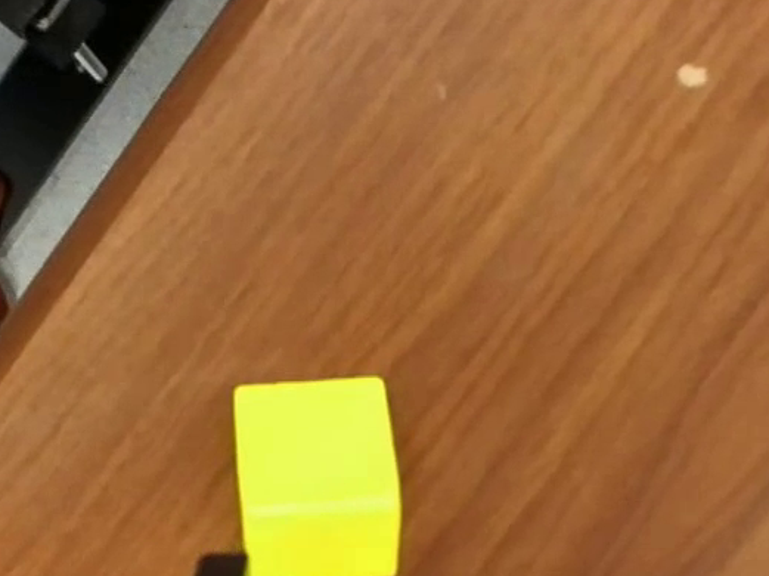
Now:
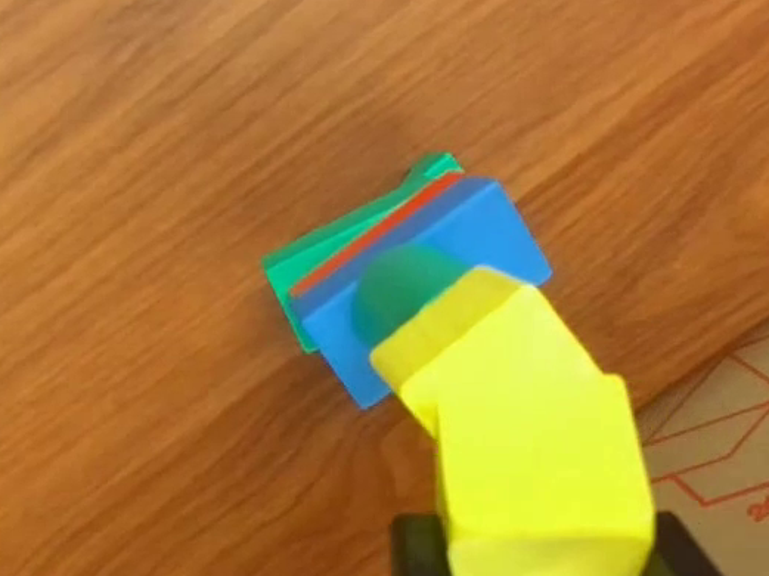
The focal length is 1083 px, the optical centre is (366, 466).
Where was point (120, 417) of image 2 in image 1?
out of view
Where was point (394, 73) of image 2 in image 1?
out of view
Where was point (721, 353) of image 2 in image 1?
out of view
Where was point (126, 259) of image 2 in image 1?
out of view
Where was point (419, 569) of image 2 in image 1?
on the gripper
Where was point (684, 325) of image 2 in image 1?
out of view
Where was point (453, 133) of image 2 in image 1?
out of view
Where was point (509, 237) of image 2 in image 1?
out of view
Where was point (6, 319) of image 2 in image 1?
out of view
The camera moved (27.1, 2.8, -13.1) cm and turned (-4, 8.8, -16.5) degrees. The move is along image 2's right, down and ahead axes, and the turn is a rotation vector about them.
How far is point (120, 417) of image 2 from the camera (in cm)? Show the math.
Match in image 1: out of view, so can't triangulate
Depth by eye ~ 38.7 cm
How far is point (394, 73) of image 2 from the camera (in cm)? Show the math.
Match in image 1: out of view, so can't triangulate
Depth by eye ~ 36.7 cm
